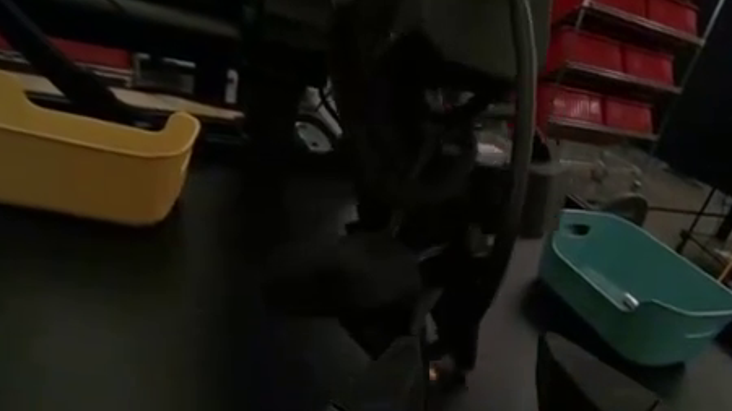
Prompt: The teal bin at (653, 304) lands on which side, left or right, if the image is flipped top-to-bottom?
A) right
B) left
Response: A) right

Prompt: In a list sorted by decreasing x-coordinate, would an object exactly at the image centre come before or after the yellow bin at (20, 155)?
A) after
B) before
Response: B) before

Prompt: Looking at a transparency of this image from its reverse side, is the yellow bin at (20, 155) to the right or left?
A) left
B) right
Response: B) right

